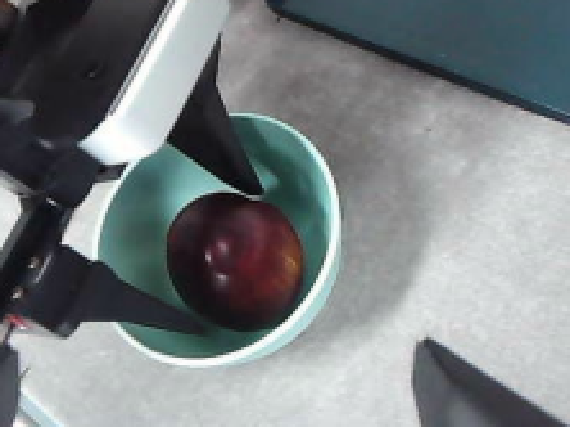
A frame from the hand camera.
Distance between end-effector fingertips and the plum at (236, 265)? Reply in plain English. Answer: Around 0.19m, I'd say.
